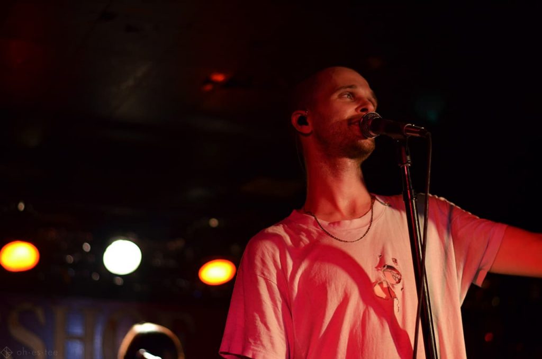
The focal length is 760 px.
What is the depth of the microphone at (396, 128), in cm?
225.2
